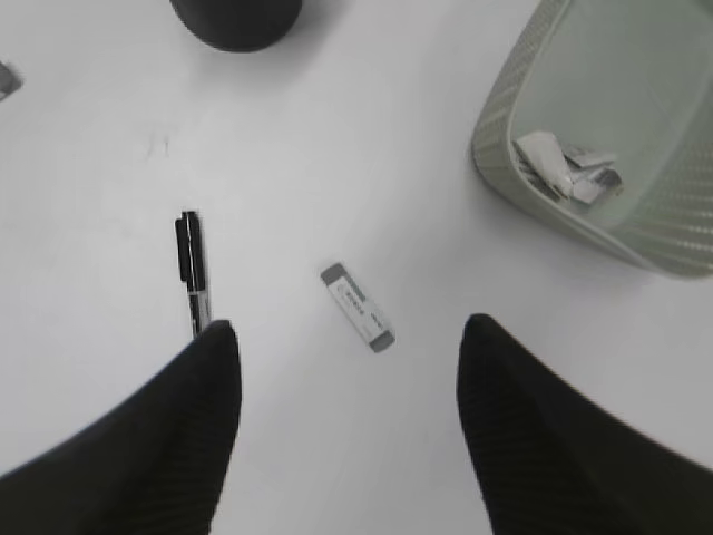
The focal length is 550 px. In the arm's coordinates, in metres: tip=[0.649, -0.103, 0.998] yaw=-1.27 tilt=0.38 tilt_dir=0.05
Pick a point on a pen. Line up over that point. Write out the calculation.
Pen: at (192, 264)
Spot straight below the gripper: (313, 266)
Gap right in the picture ~ -0.070 m
Gap up in the picture ~ 0.004 m
Picture right, in the arm's axes = (cos(yaw), sin(yaw)) = (cos(-1.27), sin(-1.27)) = (0.296, -0.955)
Picture up, in the arm's axes = (-sin(yaw), cos(yaw)) = (0.955, 0.296)
Move = gap right * picture right + gap up * picture up = -0.070 * (0.296, -0.955) + 0.004 * (0.955, 0.296) = (-0.017, 0.068) m
Target = tip + move = (0.649, -0.103) + (-0.017, 0.068) = (0.632, -0.035) m
Length of the move = sqrt((-0.017)**2 + 0.068**2) = 0.070 m
Lined up before the move (within 0.02 m)? 0.070 >= 0.02, so no
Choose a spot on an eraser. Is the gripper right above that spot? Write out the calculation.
Eraser: at (360, 309)
Spot straight below the gripper: (313, 266)
Gap right in the picture ~ 0.029 m
Gap up in the picture ~ -0.026 m
Picture right, in the arm's axes = (cos(yaw), sin(yaw)) = (cos(-1.27), sin(-1.27)) = (0.296, -0.955)
Picture up, in the arm's axes = (-sin(yaw), cos(yaw)) = (0.955, 0.296)
Move = gap right * picture right + gap up * picture up = 0.029 * (0.296, -0.955) + (-0.026) * (0.955, 0.296) = (-0.016, -0.035) m
Target = tip + move = (0.649, -0.103) + (-0.016, -0.035) = (0.633, -0.138) m
Length of the move = sqrt((-0.016)**2 + (-0.035)**2) = 0.038 m
Lined up (within 0.02 m)? 0.038 >= 0.02, so no
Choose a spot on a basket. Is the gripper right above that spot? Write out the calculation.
Basket: at (605, 75)
Spot straight below the gripper: (313, 266)
Gap right in the picture ~ 0.184 m
Gap up in the picture ~ 0.117 m
Picture right, in the arm's axes = (cos(yaw), sin(yaw)) = (cos(-1.27), sin(-1.27)) = (0.296, -0.955)
Picture up, in the arm's axes = (-sin(yaw), cos(yaw)) = (0.955, 0.296)
Move = gap right * picture right + gap up * picture up = 0.184 * (0.296, -0.955) + 0.117 * (0.955, 0.296) = (0.166, -0.141) m
Target = tip + move = (0.649, -0.103) + (0.166, -0.141) = (0.815, -0.244) m
Length of the move = sqrt(0.166**2 + (-0.141)**2) = 0.218 m
Lined up (within 0.02 m)? 0.218 >= 0.02, so no
